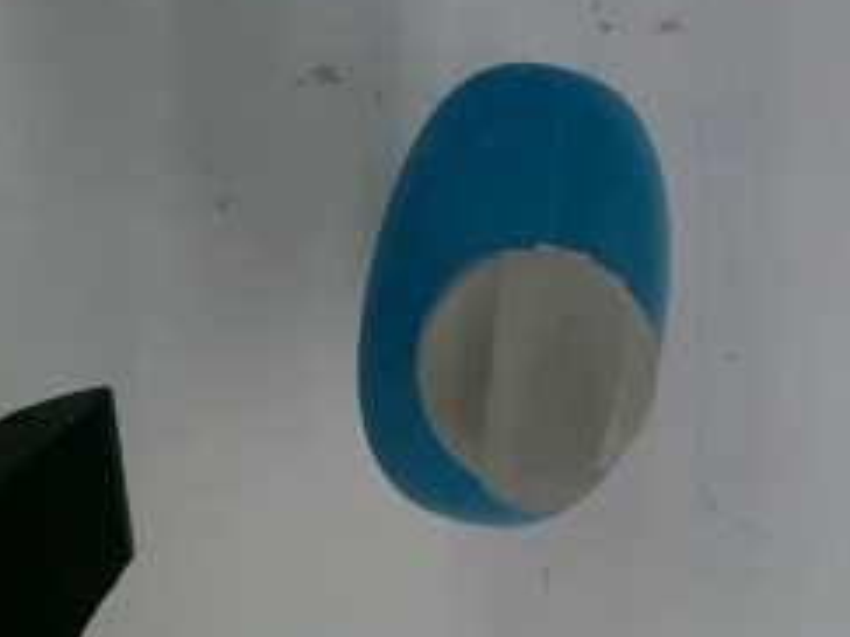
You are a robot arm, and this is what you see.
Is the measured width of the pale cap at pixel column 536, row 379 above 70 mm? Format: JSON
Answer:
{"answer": false}
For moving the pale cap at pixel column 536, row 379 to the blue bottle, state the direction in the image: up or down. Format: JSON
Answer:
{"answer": "up"}
